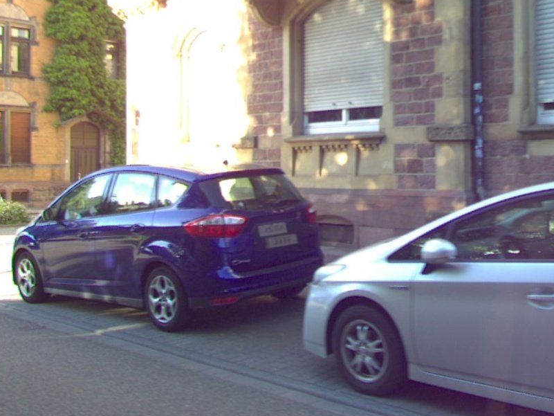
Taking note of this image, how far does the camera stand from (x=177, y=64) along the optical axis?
13.0 m

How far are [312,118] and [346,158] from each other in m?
1.22

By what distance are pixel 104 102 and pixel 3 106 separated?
13.1 feet

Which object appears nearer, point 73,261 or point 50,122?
point 73,261

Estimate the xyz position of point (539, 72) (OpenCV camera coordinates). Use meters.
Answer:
(3.12, -1.55, 7.77)

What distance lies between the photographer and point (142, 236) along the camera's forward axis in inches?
276

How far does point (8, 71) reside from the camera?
28829mm

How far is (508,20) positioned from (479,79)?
2.48 feet

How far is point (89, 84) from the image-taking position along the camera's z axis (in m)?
30.5

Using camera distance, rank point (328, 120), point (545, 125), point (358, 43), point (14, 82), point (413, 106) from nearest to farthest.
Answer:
point (545, 125)
point (413, 106)
point (358, 43)
point (328, 120)
point (14, 82)

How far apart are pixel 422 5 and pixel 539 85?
1.80 meters

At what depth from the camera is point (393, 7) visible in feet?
28.9

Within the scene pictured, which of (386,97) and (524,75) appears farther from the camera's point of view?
(386,97)

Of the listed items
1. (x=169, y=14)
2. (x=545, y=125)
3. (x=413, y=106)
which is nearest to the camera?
(x=545, y=125)

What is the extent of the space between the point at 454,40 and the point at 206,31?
18.8 feet

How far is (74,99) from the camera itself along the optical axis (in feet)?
96.6

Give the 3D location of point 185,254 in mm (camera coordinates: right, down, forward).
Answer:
(-808, 406, 6574)

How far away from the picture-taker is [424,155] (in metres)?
8.59

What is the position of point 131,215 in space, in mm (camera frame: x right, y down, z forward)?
(-1414, 63, 7189)

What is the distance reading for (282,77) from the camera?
10469 millimetres

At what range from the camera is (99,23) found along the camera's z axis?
30.6 meters

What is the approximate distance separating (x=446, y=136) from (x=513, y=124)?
82cm

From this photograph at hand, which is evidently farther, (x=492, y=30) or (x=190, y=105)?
(x=190, y=105)
